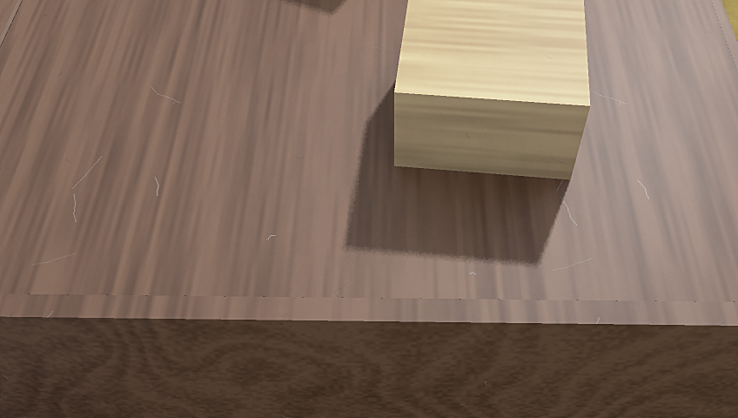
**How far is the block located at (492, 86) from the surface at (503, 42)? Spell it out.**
Two centimetres

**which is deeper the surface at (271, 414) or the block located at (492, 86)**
The surface at (271, 414)

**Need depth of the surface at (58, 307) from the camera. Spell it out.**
Twenty-four centimetres

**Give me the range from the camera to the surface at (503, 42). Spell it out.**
Twenty-six centimetres

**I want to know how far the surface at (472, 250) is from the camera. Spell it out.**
Twenty-five centimetres

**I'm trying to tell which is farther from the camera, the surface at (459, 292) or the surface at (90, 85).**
The surface at (90, 85)

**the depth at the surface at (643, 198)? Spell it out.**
Twenty-six centimetres

